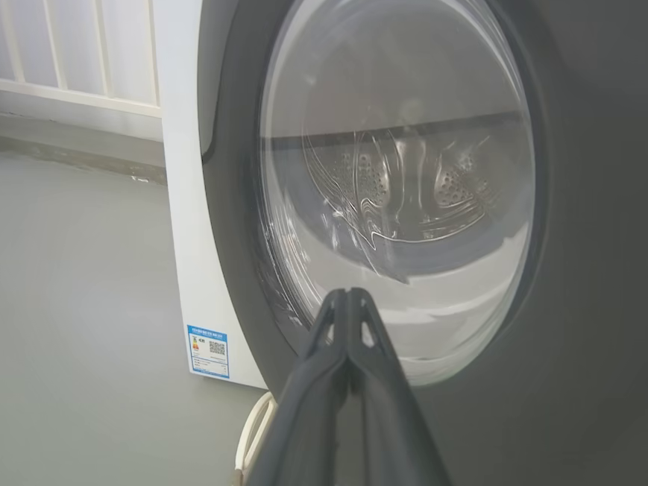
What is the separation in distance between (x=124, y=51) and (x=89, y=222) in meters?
0.58

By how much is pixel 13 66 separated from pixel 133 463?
1.51 metres

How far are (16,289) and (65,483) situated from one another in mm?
494

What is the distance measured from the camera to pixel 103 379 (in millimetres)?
653

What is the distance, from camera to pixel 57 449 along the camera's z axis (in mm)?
546

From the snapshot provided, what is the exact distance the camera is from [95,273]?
2.952ft

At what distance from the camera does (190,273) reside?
546 millimetres

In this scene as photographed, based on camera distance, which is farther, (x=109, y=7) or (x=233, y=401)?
(x=109, y=7)

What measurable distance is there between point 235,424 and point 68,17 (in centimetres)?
137.1

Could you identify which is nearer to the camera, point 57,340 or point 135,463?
point 135,463

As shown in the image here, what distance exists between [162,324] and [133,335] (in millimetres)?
55

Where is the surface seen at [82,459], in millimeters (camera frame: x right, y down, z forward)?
(-337, 304, 538)

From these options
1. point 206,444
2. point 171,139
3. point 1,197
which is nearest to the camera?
point 171,139

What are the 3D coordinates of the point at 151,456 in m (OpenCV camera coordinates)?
(-0.247, 0.308, 0.551)

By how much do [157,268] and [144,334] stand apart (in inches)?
8.90

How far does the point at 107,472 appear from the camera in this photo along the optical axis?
52.6cm

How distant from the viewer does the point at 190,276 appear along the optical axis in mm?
550

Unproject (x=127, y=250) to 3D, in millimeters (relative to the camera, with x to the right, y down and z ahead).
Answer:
(-507, 19, 994)

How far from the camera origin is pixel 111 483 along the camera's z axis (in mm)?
515

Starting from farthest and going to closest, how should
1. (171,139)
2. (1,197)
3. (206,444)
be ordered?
(1,197) > (206,444) > (171,139)

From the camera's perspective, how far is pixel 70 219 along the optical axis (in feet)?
3.60

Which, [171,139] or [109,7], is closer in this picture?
[171,139]

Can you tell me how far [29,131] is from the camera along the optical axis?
56.95 inches
